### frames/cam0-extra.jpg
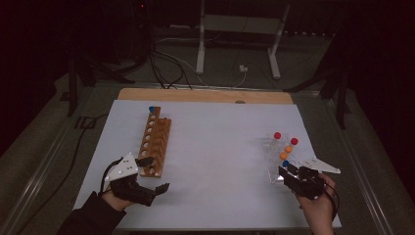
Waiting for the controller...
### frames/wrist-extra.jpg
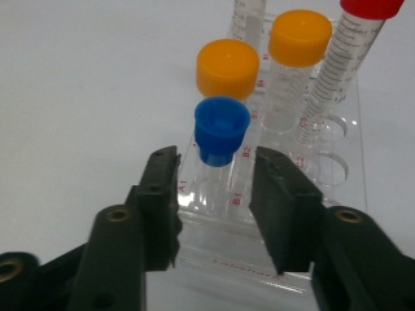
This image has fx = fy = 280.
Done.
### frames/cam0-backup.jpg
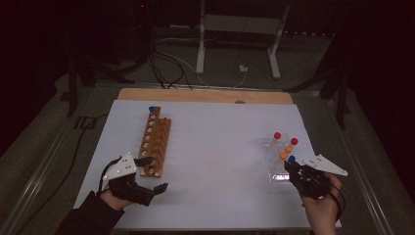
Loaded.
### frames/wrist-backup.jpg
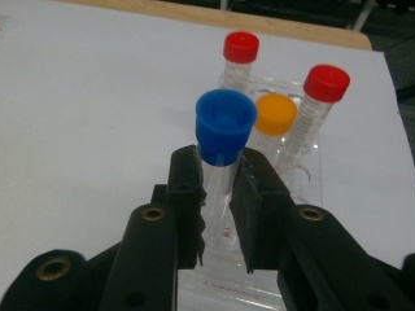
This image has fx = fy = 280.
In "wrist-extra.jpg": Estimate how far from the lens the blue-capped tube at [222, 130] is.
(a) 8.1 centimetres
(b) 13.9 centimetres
(a) 8.1 centimetres
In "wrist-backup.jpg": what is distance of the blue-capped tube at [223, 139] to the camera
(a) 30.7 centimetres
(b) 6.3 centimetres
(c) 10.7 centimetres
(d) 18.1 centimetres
(b) 6.3 centimetres
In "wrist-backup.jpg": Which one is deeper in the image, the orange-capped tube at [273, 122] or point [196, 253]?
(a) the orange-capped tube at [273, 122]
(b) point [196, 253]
(a) the orange-capped tube at [273, 122]
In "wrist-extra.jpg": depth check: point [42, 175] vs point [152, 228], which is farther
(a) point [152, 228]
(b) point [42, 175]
(b) point [42, 175]
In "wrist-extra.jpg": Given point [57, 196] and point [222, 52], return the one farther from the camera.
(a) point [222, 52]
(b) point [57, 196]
(b) point [57, 196]
